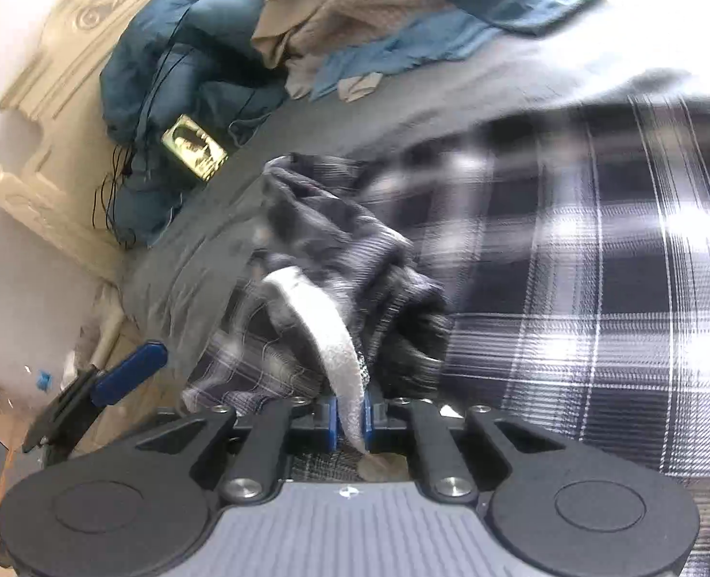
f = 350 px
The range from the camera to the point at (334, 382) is 11 cm.
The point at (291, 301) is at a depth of 13 cm.
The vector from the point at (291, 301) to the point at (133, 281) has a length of 67 cm.
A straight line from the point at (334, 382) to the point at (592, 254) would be 13 cm long.
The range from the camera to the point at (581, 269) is 14 cm.
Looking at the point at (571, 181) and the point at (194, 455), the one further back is the point at (571, 181).
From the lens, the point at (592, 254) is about 14 cm away.
